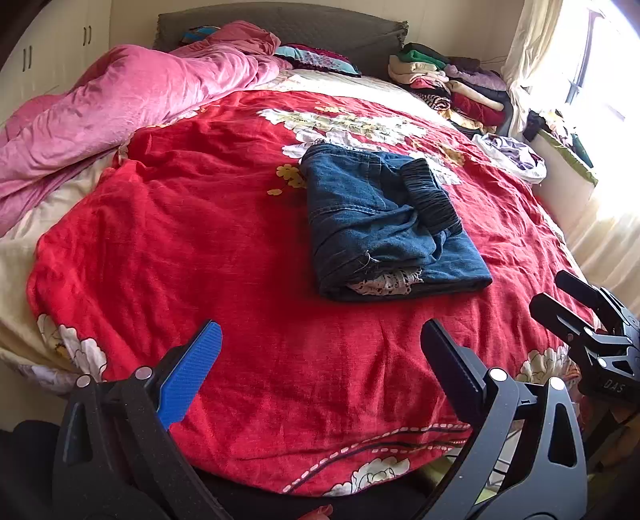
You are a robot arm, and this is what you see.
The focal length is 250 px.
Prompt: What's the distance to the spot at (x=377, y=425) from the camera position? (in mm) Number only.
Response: 147

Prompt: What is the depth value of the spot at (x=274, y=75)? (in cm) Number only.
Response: 88.1

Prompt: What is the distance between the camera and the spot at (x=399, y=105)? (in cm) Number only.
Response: 77.0

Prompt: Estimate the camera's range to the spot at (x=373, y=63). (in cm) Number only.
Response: 154.2

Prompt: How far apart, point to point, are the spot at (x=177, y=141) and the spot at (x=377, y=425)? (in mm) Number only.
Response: 419

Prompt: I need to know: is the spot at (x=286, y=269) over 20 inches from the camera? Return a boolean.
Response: False

